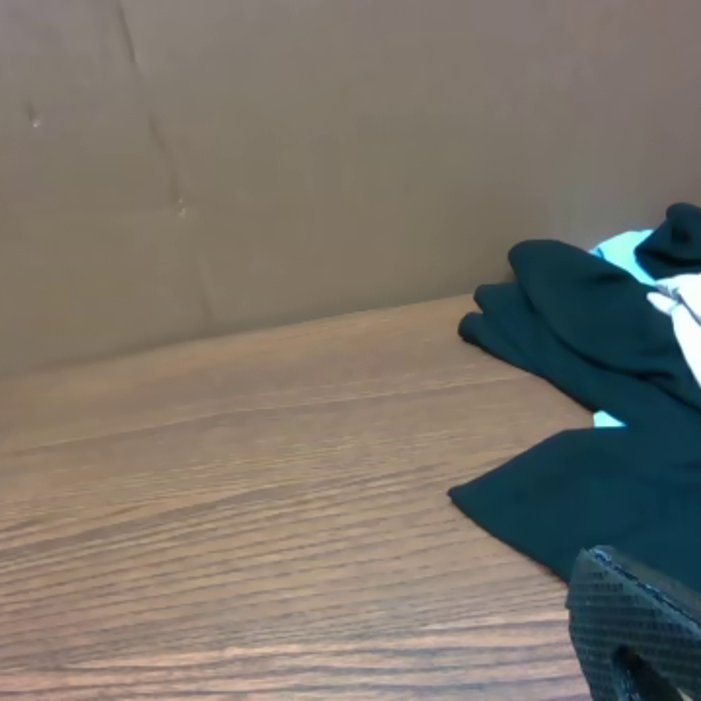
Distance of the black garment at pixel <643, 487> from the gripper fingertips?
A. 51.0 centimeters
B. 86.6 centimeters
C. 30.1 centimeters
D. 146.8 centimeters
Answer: C. 30.1 centimeters
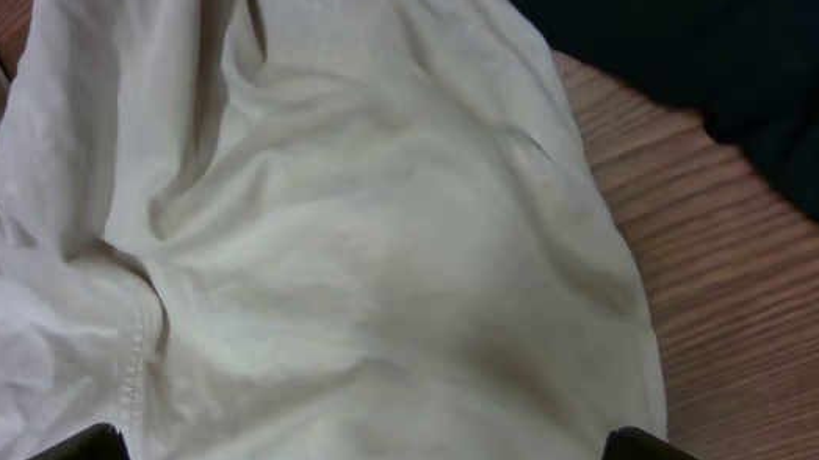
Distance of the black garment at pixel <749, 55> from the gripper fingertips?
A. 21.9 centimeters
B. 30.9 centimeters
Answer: A. 21.9 centimeters
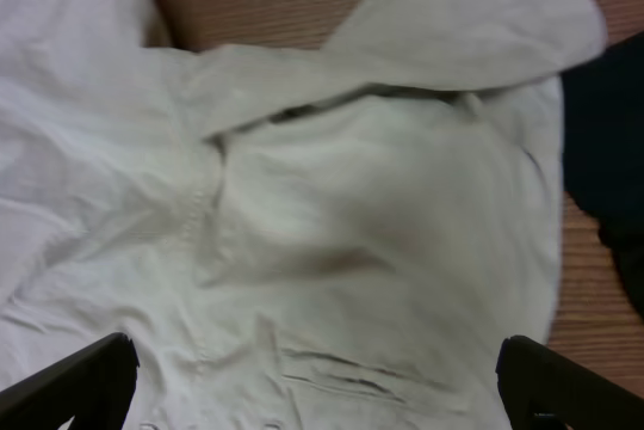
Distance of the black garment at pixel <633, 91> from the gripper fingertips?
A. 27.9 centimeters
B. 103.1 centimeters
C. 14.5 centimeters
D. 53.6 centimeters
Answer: A. 27.9 centimeters
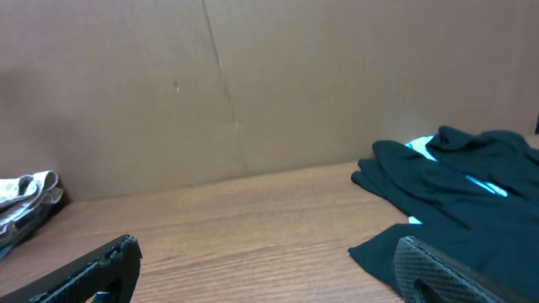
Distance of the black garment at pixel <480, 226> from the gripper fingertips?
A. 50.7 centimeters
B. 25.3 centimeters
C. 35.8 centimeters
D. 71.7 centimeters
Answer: C. 35.8 centimeters
